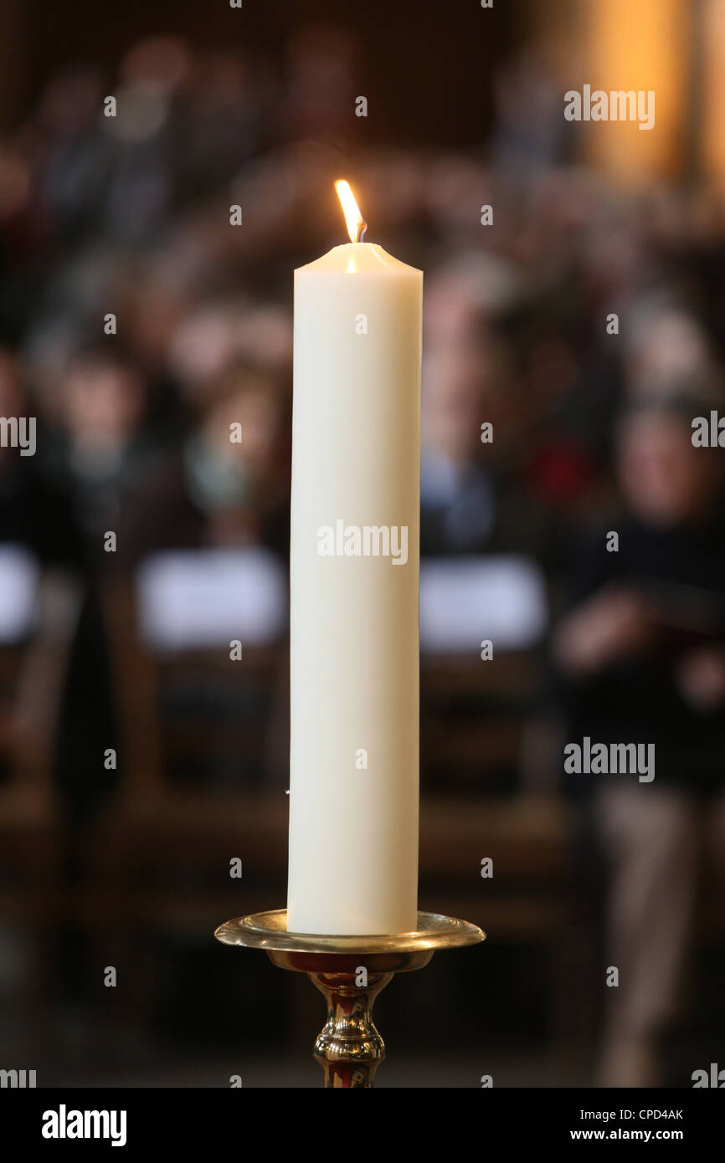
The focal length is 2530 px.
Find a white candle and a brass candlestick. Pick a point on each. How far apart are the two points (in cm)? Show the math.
White candle: pixel (357, 591), depth ≈ 136.8 cm
Brass candlestick: pixel (348, 978), depth ≈ 136.8 cm
Gap in the image plane ≈ 21.0 cm
Depth gap = 136.8 - 136.8 = 0.0 cm
Straight-line distance = √(gap in the image plane² + depth gap²) = √(21.0² + 0.0²) = 21.0 cm
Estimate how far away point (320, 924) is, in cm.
137.4
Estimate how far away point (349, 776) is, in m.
1.369
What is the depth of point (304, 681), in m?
1.371
